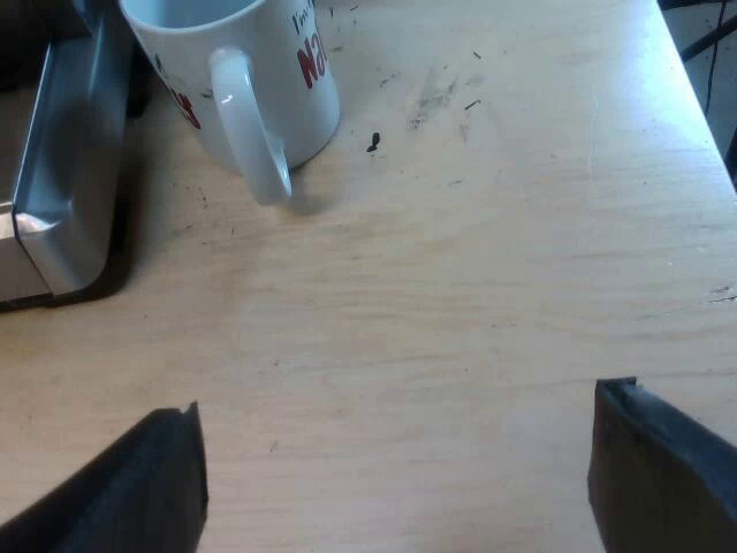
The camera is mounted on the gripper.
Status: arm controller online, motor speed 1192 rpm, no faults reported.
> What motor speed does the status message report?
1192 rpm
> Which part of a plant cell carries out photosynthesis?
The chloroplast
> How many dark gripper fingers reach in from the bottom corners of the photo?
Two
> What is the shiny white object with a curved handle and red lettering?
It is a mug.
> For this image, determine the depth of the mug @ (242, 69). I need it in inches. Return JSON.
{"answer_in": 11.7}
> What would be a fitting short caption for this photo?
Gripper over a wooden tabletop
